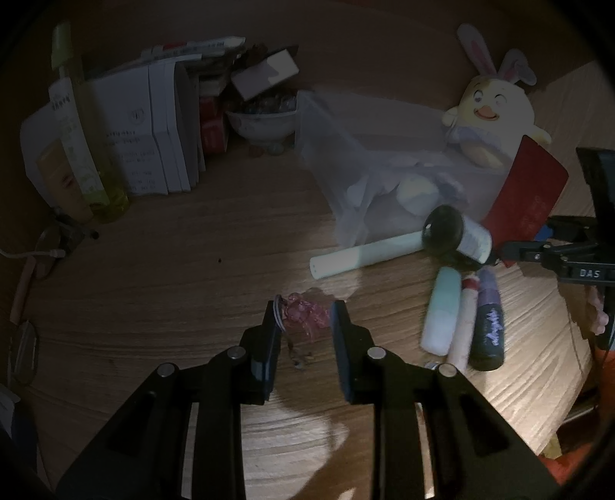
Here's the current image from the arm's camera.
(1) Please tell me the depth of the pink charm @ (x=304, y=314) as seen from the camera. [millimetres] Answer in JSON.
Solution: {"estimate_mm": 118}
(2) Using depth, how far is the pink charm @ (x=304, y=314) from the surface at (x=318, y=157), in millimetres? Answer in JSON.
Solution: {"estimate_mm": 143}
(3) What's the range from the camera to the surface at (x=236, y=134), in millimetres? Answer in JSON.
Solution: {"estimate_mm": 284}
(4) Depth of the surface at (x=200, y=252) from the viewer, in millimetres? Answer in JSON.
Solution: {"estimate_mm": 170}
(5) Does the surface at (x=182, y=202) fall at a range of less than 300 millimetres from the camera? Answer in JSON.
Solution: {"estimate": true}
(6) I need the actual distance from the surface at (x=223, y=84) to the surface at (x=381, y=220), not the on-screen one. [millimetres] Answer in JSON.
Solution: {"estimate_mm": 211}
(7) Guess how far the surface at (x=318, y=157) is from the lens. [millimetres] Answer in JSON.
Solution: {"estimate_mm": 202}
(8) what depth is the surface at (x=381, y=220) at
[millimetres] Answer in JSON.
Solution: {"estimate_mm": 162}
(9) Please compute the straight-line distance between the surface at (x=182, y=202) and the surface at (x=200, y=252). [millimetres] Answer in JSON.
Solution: {"estimate_mm": 72}
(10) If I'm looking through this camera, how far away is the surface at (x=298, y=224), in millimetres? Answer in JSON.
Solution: {"estimate_mm": 196}
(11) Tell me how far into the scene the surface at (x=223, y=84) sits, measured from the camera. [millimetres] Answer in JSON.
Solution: {"estimate_mm": 194}
